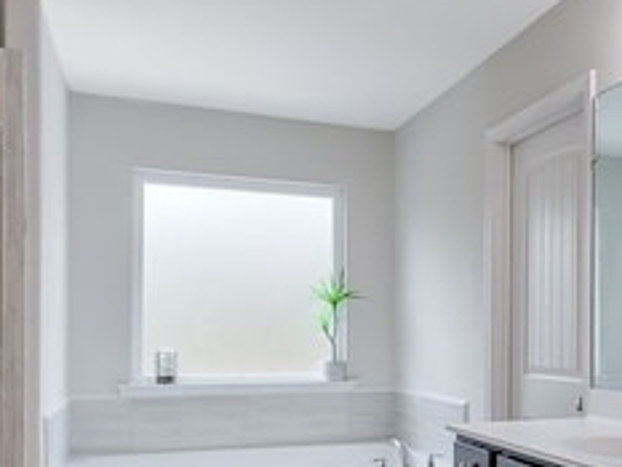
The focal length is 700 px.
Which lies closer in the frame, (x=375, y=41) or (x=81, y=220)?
(x=375, y=41)

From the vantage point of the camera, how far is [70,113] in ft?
13.7

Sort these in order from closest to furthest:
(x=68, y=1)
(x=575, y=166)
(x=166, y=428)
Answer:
(x=575, y=166), (x=68, y=1), (x=166, y=428)

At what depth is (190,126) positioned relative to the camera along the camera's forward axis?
4.34 meters

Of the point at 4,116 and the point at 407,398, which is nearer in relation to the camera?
the point at 4,116

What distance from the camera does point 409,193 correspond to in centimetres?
425

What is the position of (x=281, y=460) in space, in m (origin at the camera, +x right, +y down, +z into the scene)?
(-0.15, 1.29, 3.91)

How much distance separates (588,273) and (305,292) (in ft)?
7.56

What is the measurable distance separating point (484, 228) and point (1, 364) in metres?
2.06

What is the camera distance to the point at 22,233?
296 centimetres

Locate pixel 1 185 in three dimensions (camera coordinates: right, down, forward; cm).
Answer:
(-115, -15, 303)

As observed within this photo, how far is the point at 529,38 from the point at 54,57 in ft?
6.93

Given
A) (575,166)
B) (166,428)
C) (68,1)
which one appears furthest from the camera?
(166,428)

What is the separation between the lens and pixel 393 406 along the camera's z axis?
13.9ft

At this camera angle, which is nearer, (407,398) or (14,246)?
(14,246)

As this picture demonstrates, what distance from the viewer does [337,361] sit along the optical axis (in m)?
4.29

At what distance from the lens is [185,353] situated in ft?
13.9

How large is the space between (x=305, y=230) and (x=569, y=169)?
2.11 meters

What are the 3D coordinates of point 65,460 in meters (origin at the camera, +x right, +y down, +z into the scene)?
(-1.20, 1.17, 3.68)

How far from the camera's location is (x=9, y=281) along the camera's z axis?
292 centimetres

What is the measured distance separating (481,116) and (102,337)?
2350 mm

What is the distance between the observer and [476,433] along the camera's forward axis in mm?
1903

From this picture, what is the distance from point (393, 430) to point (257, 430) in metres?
0.82
